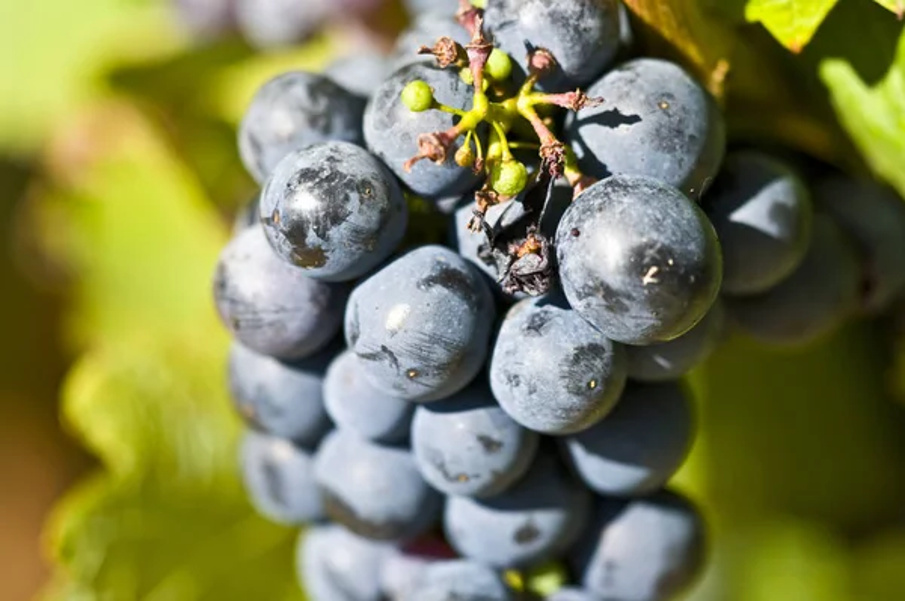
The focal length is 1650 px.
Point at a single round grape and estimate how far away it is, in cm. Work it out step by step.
Location: (638, 260)
Edges: (582, 192), (691, 326)
Apparent size = sqrt((691 - 582)^2 + (326 - 192)^2) = 173 px
Real size: about 1.4 cm
Distance from the camera = focal length * real size / apparent size = 1650 * 1.4 / 173 = 13.4 cm
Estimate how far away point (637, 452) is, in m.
0.163
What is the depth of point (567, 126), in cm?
15.1
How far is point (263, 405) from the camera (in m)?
0.170
